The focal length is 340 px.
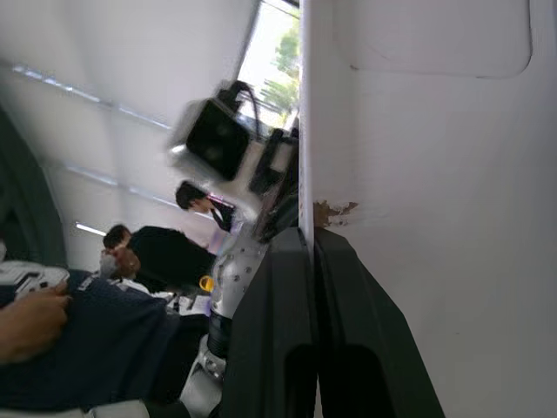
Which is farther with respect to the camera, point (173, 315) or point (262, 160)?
point (173, 315)

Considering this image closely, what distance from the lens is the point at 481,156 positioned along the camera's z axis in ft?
0.409

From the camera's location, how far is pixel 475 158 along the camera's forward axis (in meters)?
0.124

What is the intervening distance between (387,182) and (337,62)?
4.6 cm

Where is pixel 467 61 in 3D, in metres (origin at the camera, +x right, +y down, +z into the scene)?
(0.075, -0.057, 0.132)

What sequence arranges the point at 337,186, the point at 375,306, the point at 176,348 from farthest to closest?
1. the point at 176,348
2. the point at 337,186
3. the point at 375,306

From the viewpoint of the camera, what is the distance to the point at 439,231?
0.379 feet

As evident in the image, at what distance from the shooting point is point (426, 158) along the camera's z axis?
121mm

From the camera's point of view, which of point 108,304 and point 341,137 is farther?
point 108,304

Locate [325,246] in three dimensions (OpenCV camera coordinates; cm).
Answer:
(1.2, 0.9, 8.0)

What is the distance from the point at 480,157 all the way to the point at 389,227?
0.046m

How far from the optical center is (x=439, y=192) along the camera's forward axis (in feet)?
0.390

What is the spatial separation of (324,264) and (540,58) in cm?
13.1

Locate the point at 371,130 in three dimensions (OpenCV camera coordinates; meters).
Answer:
(0.034, -0.027, 0.119)

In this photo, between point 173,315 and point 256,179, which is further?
point 173,315

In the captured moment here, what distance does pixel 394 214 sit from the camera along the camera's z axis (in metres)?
0.115

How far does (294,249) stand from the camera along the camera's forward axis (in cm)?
7.8

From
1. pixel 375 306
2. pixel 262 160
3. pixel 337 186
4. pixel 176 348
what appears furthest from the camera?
pixel 176 348

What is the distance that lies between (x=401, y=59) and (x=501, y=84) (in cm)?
4.2

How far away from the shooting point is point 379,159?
11.8cm

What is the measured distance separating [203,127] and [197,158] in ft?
0.065

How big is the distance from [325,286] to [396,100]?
83mm

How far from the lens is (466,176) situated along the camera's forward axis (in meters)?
0.122
